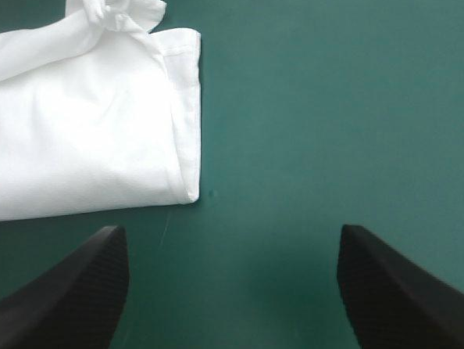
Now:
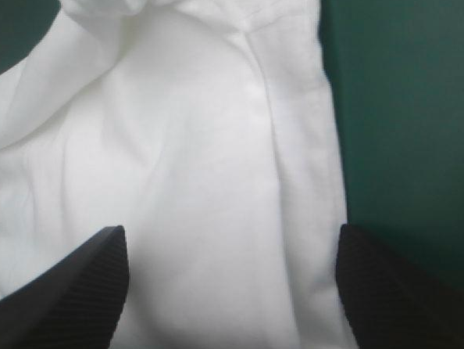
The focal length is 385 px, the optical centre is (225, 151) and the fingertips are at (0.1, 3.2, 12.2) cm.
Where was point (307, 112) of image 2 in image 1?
[188, 95]
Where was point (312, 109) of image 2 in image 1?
[190, 94]
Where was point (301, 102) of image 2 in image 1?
[186, 91]
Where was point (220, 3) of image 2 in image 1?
[153, 39]
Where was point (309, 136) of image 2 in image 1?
[187, 106]
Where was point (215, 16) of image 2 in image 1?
[151, 44]
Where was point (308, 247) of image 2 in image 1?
[182, 153]
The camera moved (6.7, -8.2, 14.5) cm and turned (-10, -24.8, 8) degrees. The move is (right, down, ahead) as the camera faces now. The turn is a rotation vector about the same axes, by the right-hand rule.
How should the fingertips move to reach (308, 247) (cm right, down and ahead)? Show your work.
Same point in image 1: (182, 153)
Lens distortion: small
Corrected for the turn = (182, 153) rotated by (10, 24.8, -8) degrees = (349, 77)
Shift in y = 77 - 247 = -170 px
Pixels from centre = 77 - 151 = -74 px
Depth = (focal length * move down - pixels from centre * move ahead) / shift = (385 * (-8.2) - (-74) * 14.5) / (-170) = (-3157 - (-1073)) / (-170) = -2084 / (-170) = 12.3 cm
Right of the camera = (x - centre x) * depth / focal length = (308 - 225) * 12.3 / 385 = 2.7 cm
Down from the camera = (y - centre y) * depth / focal length = (247 - 151) * 12.3 / 385 = 3.1 cm
Offset = (right, down, depth) - fingertips = (2.7, 3.1, 12.3) - (0.1, 3.2, 12.2) = (2.6, -0.1, 0.1) cm
Would the fingertips close on that exact spot? maybe
